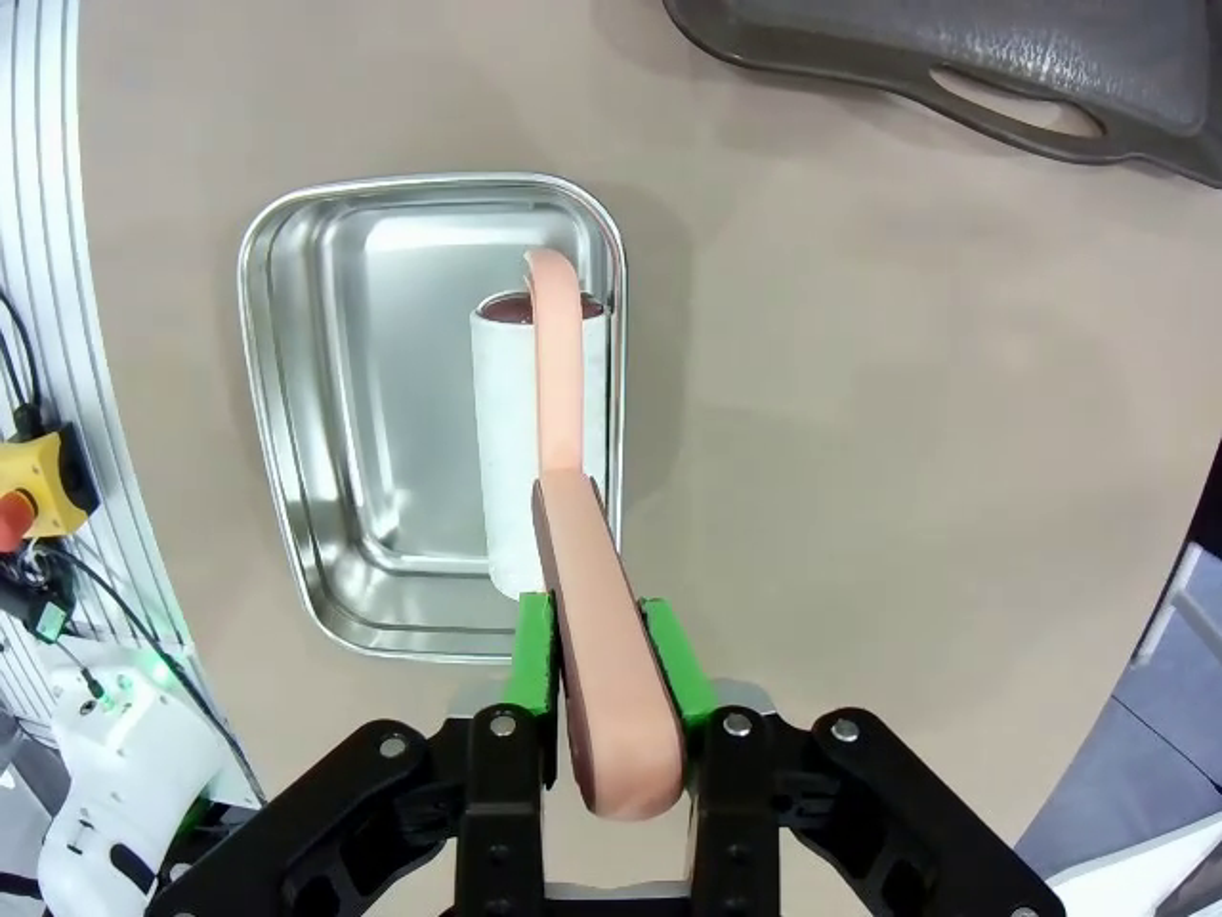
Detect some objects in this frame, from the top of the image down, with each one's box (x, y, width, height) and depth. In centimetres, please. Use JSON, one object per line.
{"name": "metal tray", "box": [239, 174, 387, 487], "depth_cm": 26.0}
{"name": "white cylinder", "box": [470, 292, 137, 308], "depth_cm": 19.8}

